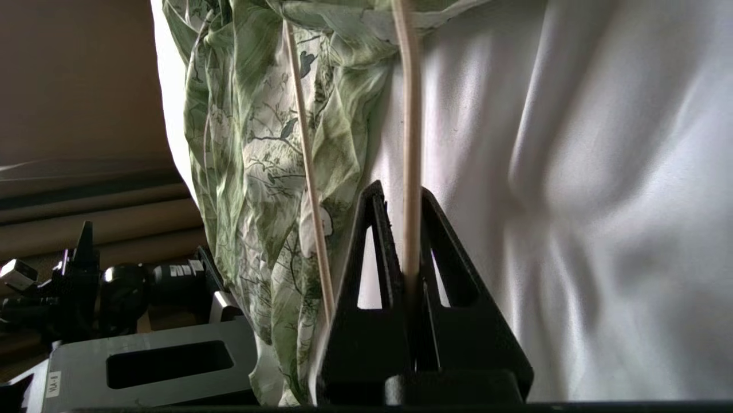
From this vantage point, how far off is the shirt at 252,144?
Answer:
290mm
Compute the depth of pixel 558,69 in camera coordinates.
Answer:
104mm
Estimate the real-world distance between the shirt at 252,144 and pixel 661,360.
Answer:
272mm
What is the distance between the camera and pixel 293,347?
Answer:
338mm
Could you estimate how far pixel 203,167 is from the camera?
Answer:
505mm
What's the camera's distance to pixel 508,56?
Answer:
115mm
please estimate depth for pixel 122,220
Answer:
1379mm
